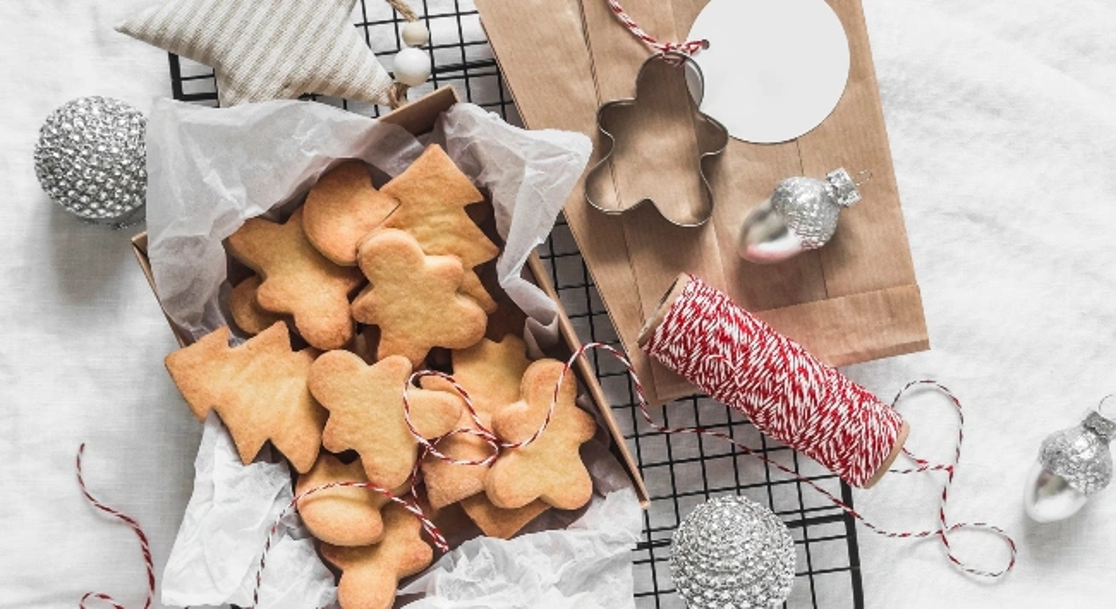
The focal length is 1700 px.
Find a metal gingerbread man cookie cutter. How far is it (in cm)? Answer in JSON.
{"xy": [648, 151], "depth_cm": 69.3}
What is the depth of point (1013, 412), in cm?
76.0
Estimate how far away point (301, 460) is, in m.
0.666
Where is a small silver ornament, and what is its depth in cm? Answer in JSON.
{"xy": [797, 217], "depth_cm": 66.1}
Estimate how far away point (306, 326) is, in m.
0.666
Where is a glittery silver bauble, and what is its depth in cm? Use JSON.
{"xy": [95, 160], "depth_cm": 66.9}
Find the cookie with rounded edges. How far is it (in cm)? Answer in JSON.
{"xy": [442, 217], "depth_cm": 66.7}
